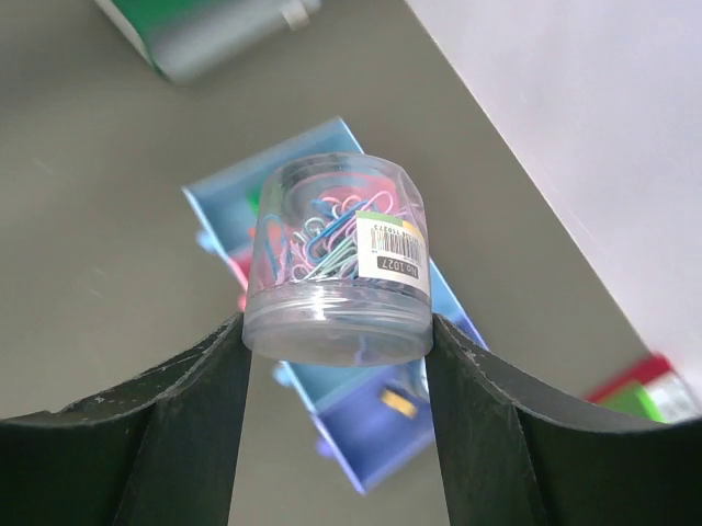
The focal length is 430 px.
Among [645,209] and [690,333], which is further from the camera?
[690,333]

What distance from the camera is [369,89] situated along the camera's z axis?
524 millimetres

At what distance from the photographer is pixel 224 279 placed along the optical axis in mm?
448

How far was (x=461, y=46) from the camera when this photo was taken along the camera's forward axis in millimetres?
516

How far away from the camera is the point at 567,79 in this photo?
416 mm

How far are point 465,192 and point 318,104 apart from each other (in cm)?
20.4

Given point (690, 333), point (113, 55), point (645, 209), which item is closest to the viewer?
point (645, 209)

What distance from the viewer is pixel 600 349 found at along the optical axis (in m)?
0.495

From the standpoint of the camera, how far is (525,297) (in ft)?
1.624

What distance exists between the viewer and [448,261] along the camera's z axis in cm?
49.0

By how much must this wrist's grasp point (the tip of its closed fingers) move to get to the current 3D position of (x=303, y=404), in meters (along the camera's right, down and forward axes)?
(-0.044, 0.119, 0.283)

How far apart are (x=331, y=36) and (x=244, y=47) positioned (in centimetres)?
10.9

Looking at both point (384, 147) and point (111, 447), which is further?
point (384, 147)

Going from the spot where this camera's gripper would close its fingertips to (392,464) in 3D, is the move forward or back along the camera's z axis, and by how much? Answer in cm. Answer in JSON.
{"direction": "forward", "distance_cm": 21.8}

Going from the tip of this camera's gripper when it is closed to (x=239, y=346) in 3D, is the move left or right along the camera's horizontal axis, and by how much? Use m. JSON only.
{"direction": "left", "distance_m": 0.029}

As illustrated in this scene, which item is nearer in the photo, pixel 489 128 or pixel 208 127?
pixel 208 127

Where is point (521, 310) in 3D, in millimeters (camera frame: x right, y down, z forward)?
(195, 50, 491)

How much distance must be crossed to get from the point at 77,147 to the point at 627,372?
2.176 ft

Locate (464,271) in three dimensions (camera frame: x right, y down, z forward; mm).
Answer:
(130, 5, 491)

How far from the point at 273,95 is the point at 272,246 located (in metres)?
0.428

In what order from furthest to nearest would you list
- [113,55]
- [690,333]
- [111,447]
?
[113,55], [690,333], [111,447]

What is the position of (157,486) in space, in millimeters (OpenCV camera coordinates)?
(-33, 37, 72)

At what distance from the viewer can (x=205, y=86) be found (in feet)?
1.616

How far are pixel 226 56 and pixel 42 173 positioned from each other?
0.240m

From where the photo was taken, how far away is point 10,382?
1.306ft

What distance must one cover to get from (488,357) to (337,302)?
0.040m

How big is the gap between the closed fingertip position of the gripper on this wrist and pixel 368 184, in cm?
5.0
